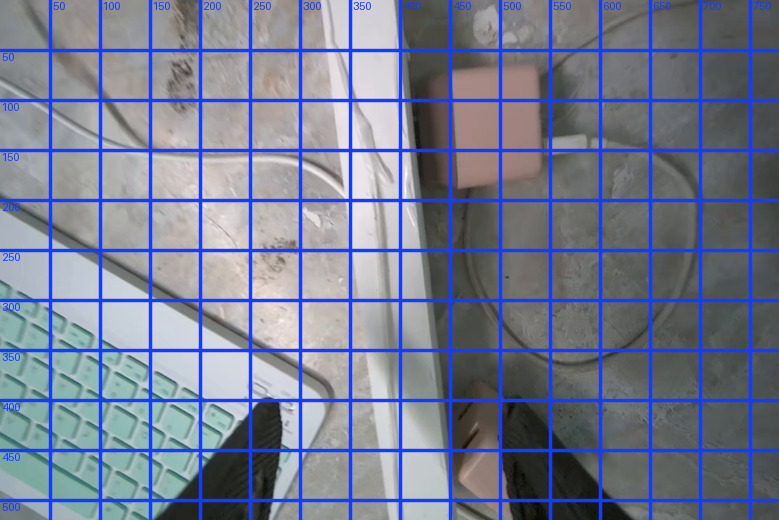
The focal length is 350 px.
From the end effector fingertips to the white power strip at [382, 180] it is 73 millimetres.
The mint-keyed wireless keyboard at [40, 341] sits 193 millimetres from the camera.
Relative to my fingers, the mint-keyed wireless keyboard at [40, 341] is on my left.
